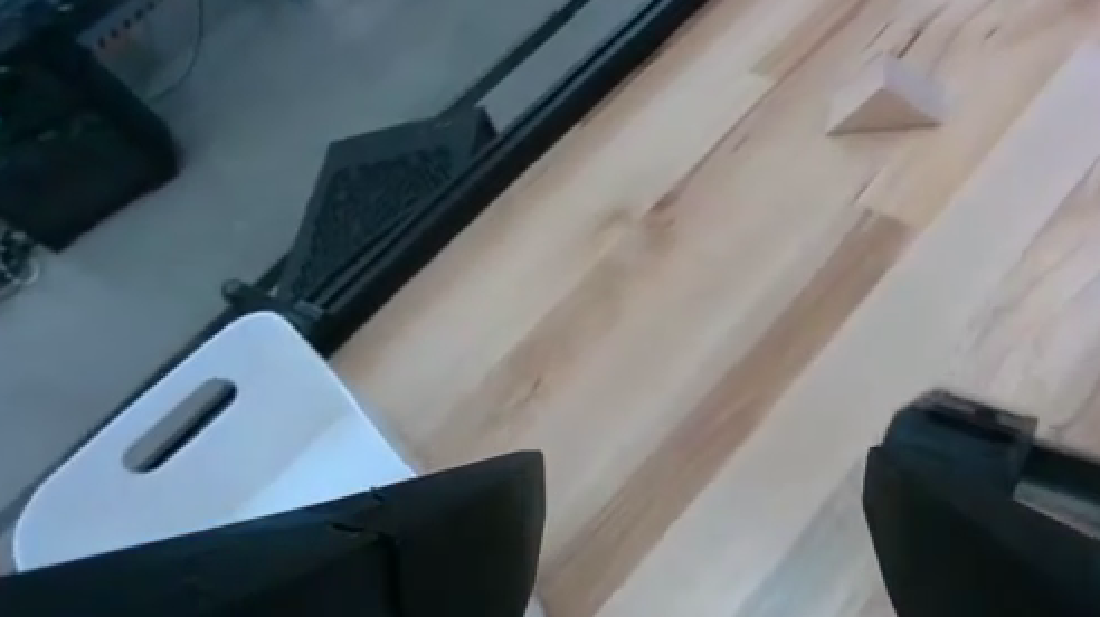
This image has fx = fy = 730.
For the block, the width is 36 mm.
